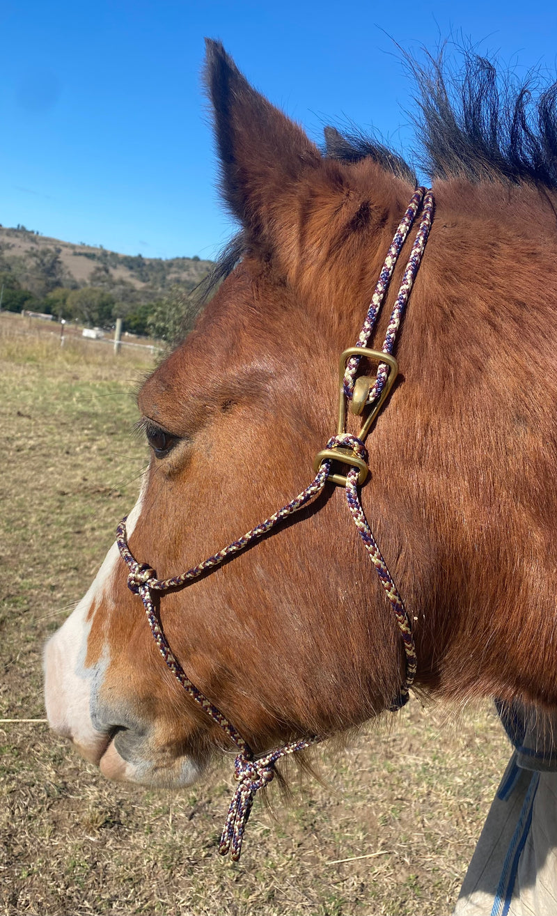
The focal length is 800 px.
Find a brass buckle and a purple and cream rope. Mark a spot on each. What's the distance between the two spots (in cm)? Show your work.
Brass buckle: at (357, 409), depth ≈ 67.8 cm
Purple and cream rope: at (313, 490), depth ≈ 69.2 cm
Gap in the image plane ≈ 7.9 cm
Depth gap = 69.2 - 67.8 = 1.4 cm
Total distance = √(gap in the image plane² + depth gap²) = √(7.9² + 1.4²) = 8.0 cm
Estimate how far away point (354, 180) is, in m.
0.757
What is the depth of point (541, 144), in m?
0.770
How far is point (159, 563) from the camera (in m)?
0.790
